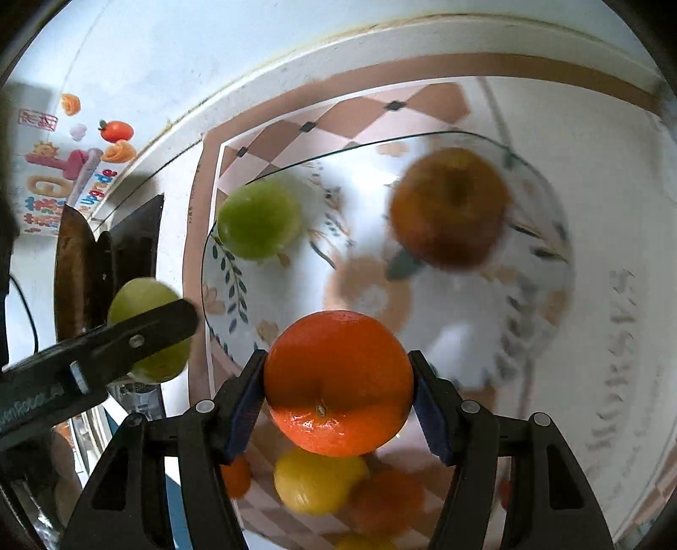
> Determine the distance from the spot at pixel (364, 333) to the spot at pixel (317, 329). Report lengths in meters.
It's about 0.016 m.
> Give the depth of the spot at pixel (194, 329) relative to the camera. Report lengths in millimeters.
112 mm, roughly.
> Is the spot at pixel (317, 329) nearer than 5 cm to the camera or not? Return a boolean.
false
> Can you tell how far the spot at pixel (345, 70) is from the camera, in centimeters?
Its depth is about 19.1 cm.
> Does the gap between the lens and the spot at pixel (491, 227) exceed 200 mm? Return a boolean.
false
